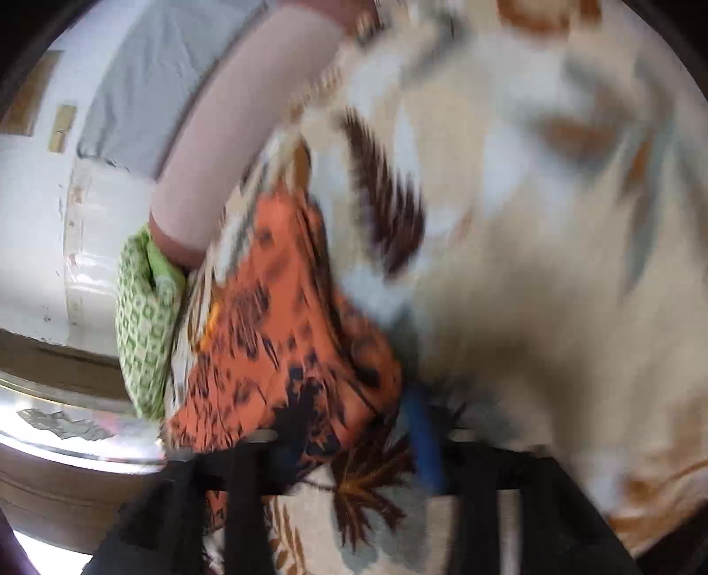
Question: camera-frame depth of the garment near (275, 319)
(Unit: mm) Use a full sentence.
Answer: Relative to the camera, the garment near (275, 319) sits at a depth of 204 millimeters.

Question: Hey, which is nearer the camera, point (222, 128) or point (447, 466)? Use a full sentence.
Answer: Between point (222, 128) and point (447, 466), the lens is nearest to point (447, 466).

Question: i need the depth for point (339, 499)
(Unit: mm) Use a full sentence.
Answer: The depth of point (339, 499) is 147 millimeters.

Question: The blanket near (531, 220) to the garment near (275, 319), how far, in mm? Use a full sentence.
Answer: A string stretched from the blanket near (531, 220) to the garment near (275, 319) would measure 183 millimeters.

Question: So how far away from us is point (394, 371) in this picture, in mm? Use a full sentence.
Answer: From where the picture was taken, point (394, 371) is about 130 millimeters away.

